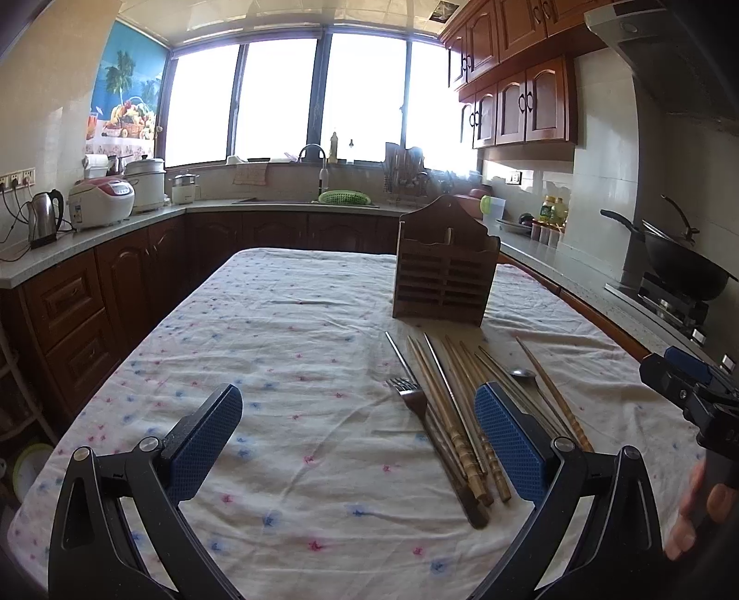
depth of the spot at (x=476, y=143)
A: 1491 millimeters
B: 2877 millimeters
A
Need to know the nearer one: the spot at (x=234, y=373) or the spot at (x=399, y=316).
A: the spot at (x=399, y=316)
B: the spot at (x=234, y=373)
B
Compared with the spot at (x=249, y=505), is the spot at (x=245, y=85) closer to the camera?
A: Yes
B: No
B
Who is nearer to the camera, the spot at (x=334, y=302) or the spot at (x=457, y=520)?
A: the spot at (x=334, y=302)
B: the spot at (x=457, y=520)
B
